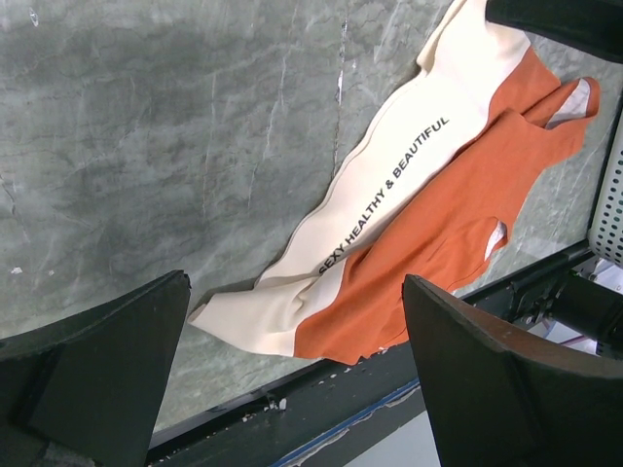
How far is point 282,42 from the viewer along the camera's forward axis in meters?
0.168

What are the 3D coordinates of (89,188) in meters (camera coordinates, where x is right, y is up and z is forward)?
(-0.086, 0.019, 0.147)

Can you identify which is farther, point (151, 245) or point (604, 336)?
point (604, 336)

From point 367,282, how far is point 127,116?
163 millimetres

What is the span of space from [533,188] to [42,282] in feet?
1.245

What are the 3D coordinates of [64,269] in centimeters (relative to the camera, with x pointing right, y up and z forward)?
(-10.0, -1.3, 15.4)

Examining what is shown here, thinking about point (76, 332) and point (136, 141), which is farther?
point (136, 141)

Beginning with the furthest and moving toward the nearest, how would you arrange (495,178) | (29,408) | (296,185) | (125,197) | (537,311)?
1. (537,311)
2. (495,178)
3. (296,185)
4. (125,197)
5. (29,408)

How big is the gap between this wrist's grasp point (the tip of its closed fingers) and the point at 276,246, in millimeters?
63

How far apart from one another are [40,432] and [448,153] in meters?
0.257

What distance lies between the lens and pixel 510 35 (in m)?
0.249

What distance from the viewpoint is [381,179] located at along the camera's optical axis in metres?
0.233

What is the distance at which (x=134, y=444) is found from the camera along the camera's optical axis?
0.105 meters

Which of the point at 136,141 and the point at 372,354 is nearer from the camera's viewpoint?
the point at 136,141

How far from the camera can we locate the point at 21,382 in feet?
0.211

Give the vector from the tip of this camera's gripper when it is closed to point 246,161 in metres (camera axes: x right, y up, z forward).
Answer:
(-0.024, 0.053, 0.031)

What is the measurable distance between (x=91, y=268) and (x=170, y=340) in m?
0.057

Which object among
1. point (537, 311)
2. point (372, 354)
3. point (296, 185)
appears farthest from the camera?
point (537, 311)

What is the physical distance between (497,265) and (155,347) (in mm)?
344

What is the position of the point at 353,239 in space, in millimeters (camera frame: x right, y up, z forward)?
(28, -2, 241)

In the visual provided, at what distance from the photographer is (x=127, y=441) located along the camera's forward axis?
10.1 centimetres

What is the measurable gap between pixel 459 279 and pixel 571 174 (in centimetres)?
18.8

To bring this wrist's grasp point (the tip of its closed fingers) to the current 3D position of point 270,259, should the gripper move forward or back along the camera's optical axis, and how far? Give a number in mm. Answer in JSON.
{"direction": "forward", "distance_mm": 62}

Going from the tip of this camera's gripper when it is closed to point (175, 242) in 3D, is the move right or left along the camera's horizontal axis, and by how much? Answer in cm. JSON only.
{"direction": "left", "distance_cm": 5.6}

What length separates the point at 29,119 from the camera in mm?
129

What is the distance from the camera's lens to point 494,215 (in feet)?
0.990

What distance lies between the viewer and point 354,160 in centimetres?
21.5
